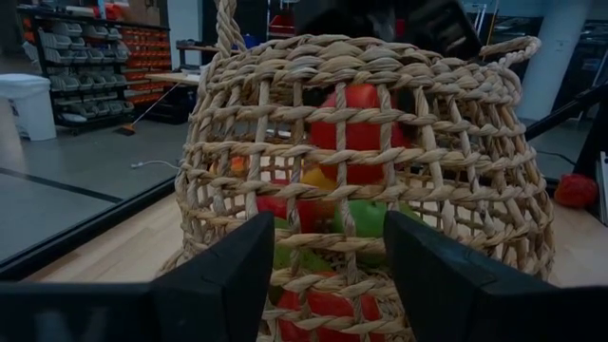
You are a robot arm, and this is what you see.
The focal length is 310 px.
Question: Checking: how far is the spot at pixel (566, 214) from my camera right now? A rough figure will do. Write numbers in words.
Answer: Two feet

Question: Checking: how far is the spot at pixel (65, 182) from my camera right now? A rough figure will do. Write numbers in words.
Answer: Eight feet

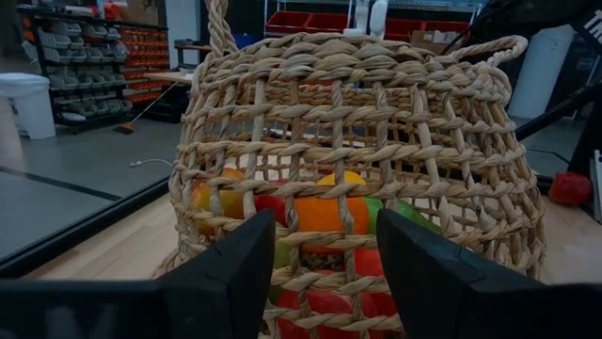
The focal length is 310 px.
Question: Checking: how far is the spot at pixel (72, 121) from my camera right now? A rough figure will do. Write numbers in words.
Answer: Eleven feet

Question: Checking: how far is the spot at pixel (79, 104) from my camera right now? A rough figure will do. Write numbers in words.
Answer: Twelve feet

